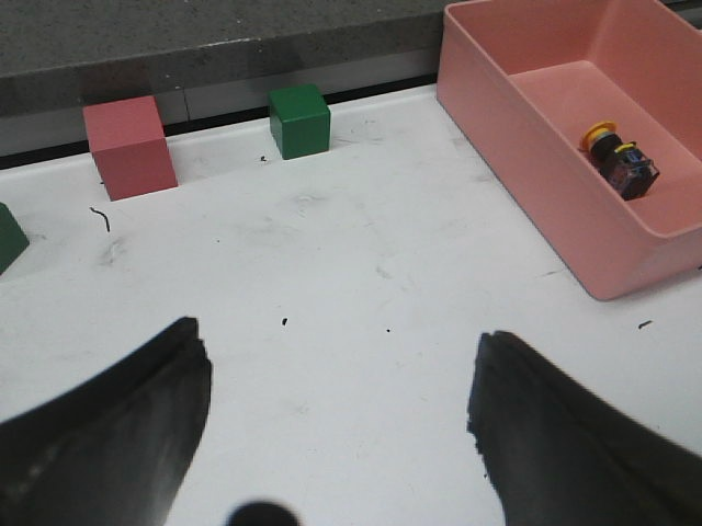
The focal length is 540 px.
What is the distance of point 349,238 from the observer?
1.550 feet

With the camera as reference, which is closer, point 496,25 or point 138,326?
point 138,326

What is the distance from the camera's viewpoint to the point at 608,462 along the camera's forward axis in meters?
0.070

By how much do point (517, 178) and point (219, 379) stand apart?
1.020 feet

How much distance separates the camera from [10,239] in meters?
0.422

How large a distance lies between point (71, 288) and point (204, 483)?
0.189 meters

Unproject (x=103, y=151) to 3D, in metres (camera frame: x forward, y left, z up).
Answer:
(0.435, 0.199, 0.070)

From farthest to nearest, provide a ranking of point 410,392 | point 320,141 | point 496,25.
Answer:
point 496,25
point 320,141
point 410,392

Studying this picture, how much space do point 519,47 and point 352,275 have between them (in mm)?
347

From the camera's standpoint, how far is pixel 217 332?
0.404 meters

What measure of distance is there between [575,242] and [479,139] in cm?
14.8

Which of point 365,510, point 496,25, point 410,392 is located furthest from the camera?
point 496,25

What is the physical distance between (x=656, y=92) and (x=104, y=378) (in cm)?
66.2

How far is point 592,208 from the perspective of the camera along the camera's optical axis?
41.2 centimetres

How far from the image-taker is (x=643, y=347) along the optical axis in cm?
42.1

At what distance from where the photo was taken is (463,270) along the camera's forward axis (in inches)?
18.01

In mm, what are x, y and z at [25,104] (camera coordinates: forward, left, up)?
(456, 274, 113)

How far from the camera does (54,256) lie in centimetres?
43.9

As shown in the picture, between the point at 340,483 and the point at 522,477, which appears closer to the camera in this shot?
the point at 522,477

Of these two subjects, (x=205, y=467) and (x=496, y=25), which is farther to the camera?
(x=496, y=25)

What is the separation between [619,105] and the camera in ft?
2.017

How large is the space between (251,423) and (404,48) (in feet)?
1.301

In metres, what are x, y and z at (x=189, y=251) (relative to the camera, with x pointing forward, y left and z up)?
(0.451, 0.136, -0.011)
